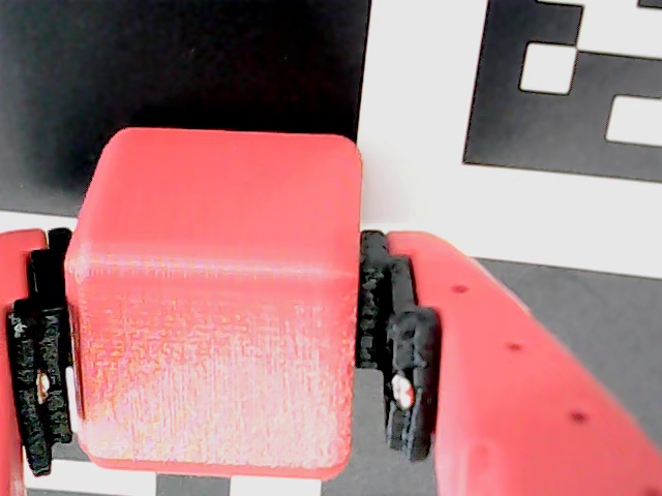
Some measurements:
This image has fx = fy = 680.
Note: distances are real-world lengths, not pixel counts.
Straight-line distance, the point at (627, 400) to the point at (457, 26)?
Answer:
Approx. 4.2 cm
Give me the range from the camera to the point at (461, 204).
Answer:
Approx. 6.0 cm
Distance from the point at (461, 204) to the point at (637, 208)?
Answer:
Approx. 1.6 cm
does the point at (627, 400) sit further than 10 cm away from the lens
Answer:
No
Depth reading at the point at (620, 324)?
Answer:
Approx. 6.4 cm
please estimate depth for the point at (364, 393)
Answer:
Approx. 6.9 cm
